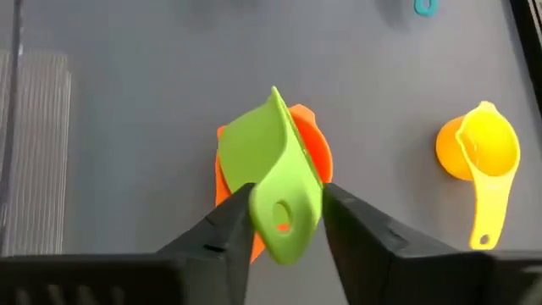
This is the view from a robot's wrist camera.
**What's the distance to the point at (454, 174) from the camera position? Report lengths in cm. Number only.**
28

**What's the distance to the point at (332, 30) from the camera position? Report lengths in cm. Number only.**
29

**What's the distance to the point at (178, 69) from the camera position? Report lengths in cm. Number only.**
25

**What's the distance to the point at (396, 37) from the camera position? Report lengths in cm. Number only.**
31

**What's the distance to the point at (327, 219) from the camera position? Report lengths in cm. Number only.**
10

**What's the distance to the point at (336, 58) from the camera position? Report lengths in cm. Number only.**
29

